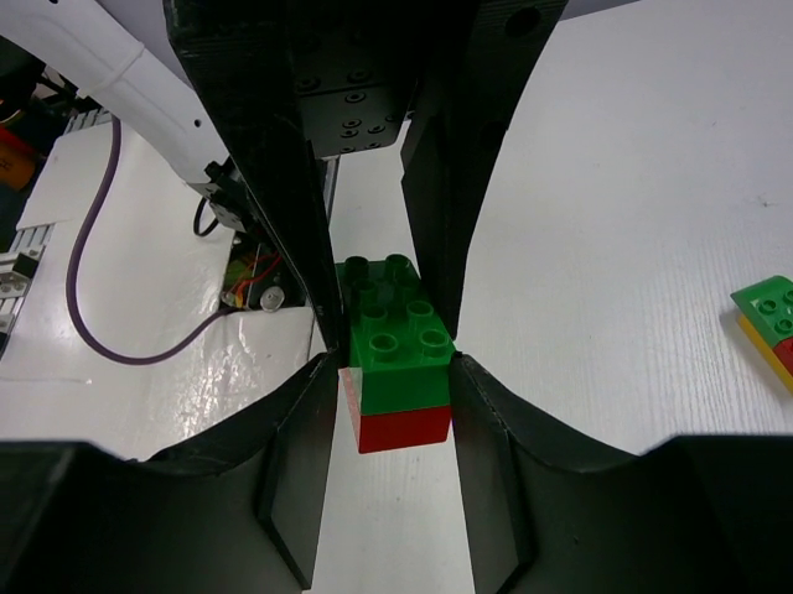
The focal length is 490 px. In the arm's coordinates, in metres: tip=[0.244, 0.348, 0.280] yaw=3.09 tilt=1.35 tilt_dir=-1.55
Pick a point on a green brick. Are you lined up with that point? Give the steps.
Green brick: pixel (400, 345)
Going straight down, the gripper lands at: (392, 363)
Gap right in the image ≈ 0.001 m
Gap up in the image ≈ 0.007 m
Image right, in the arm's axes = (cos(yaw), sin(yaw)) = (cos(3.09), sin(3.09)) = (-0.999, 0.052)
Image up, in the arm's axes = (-sin(yaw), cos(yaw)) = (-0.052, -0.999)
Move = gap right × image right + gap up × image up = 0.001 × (-0.999, 0.052) + 0.007 × (-0.052, -0.999) = (-0.001, -0.007) m
New position = tip + move = (0.244, 0.348) + (-0.001, -0.007) = (0.243, 0.341) m
Distance to move = √((-0.001)² + (-0.007)²) = 0.007 m
Lined up (within 0.02 m)? 0.007 < 0.02, so yes
